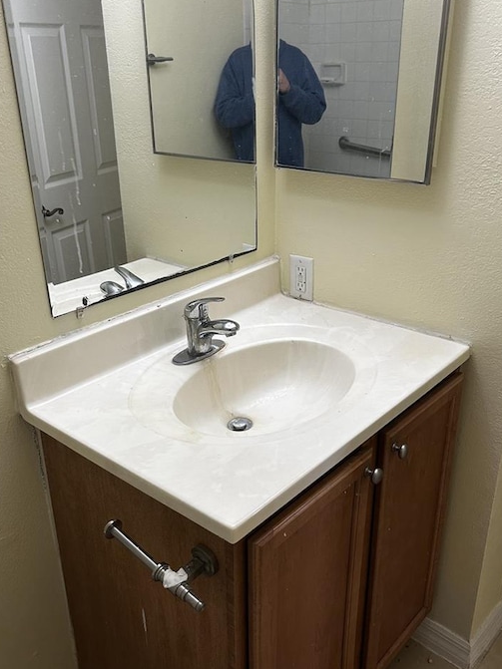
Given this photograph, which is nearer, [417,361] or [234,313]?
[417,361]

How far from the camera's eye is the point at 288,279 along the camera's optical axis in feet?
5.44

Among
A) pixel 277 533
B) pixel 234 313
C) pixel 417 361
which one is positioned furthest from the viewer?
pixel 234 313

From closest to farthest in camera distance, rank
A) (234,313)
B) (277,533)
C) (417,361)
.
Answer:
1. (277,533)
2. (417,361)
3. (234,313)

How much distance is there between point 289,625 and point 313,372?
0.56m

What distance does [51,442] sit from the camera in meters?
1.19

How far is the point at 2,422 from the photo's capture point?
3.78ft

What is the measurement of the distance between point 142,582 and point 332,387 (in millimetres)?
558

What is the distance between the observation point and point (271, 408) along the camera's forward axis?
54.0 inches

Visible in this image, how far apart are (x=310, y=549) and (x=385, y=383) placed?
36cm

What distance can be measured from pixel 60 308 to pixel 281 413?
1.69 feet

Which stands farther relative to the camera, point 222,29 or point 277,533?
point 222,29

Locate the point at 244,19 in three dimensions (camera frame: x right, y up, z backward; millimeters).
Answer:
(-16, 715, -1406)

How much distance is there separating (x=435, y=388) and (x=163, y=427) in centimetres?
60

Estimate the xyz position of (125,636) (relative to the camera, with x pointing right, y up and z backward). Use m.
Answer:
(-0.25, -0.60, -1.22)

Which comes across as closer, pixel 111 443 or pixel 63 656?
pixel 111 443

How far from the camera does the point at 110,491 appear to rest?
1080 millimetres

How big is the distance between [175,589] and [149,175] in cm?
84

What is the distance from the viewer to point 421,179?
4.32 feet

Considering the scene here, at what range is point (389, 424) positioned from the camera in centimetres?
119

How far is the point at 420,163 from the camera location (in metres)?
1.30

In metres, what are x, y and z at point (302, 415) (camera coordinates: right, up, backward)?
(0.11, -0.17, -1.31)

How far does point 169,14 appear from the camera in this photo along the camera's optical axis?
4.27ft
